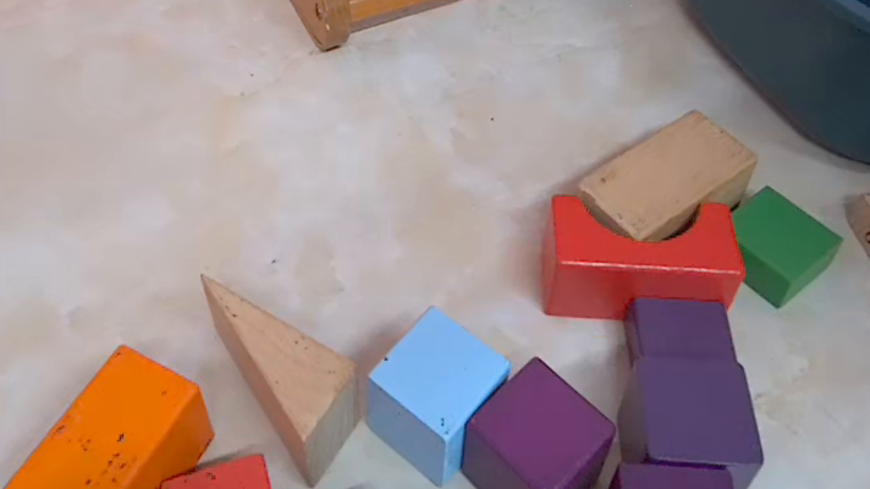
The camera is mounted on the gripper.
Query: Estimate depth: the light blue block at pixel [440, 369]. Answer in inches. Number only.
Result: 9.2
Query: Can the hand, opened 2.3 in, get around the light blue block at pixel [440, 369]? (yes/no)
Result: yes
